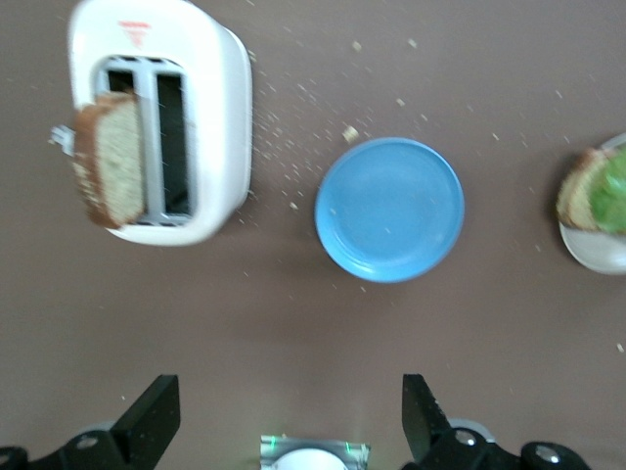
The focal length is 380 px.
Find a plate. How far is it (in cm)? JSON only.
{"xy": [389, 205], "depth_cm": 52.6}
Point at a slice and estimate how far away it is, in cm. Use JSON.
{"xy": [108, 139], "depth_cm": 29.0}
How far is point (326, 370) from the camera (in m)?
0.624
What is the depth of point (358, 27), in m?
0.456
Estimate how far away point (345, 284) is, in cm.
57.2
